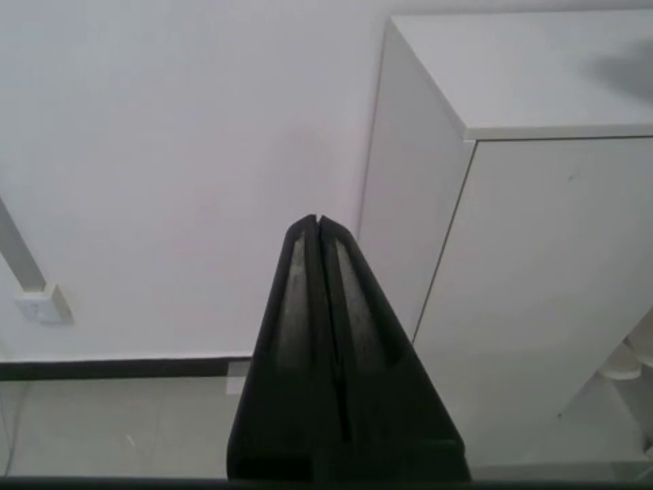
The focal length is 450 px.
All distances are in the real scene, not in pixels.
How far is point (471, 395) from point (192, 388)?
2.046ft

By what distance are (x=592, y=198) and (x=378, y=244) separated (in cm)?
26.3

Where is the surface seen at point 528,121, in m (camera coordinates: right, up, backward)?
(0.136, 0.084, -0.321)

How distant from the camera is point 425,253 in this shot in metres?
0.420

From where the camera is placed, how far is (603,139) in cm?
33.2

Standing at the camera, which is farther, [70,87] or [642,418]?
[642,418]

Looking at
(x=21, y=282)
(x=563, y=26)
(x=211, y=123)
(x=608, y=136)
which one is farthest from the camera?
(x=21, y=282)

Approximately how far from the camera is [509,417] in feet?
2.142

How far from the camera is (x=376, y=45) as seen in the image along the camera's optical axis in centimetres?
54.5

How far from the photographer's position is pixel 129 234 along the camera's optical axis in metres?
0.699

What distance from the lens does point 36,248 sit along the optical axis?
0.698 meters

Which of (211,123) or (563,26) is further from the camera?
(211,123)

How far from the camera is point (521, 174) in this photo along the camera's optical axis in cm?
34.2

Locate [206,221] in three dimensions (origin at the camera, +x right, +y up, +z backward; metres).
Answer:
(-0.193, 0.038, -0.696)

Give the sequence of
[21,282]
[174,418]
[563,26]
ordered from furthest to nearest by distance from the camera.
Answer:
[174,418], [21,282], [563,26]

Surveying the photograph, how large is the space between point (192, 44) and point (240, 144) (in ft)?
0.467

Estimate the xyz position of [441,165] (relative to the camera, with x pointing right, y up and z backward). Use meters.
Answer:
(0.090, 0.063, -0.368)

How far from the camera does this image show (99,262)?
28.80 inches

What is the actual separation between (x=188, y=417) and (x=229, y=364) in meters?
0.138

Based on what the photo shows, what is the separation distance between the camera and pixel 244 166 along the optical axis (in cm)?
63.8

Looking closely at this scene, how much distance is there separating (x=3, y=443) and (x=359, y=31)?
3.338ft

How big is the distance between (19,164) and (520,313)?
66.4 centimetres

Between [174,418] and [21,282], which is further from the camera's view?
[174,418]
